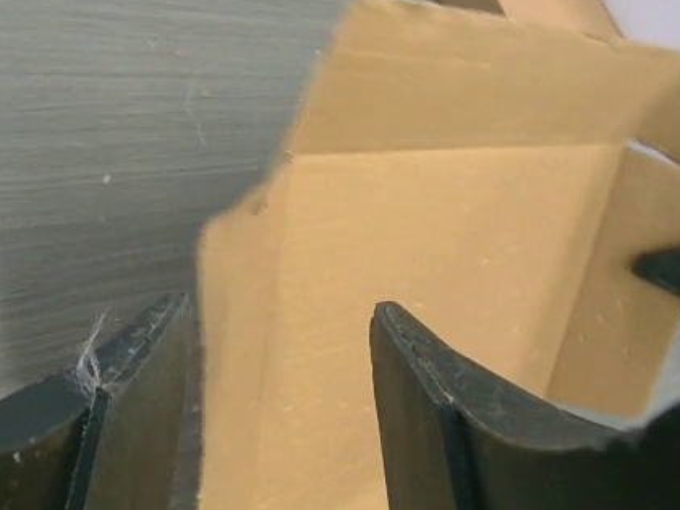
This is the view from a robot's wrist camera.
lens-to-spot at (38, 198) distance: 345 mm
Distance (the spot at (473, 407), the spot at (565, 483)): 35 mm
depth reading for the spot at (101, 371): 95 mm
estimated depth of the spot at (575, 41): 252 mm
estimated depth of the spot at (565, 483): 50 mm
